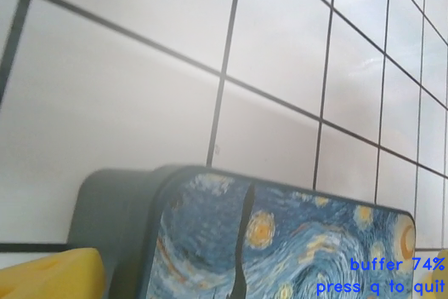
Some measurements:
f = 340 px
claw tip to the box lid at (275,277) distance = 0.03 metres.
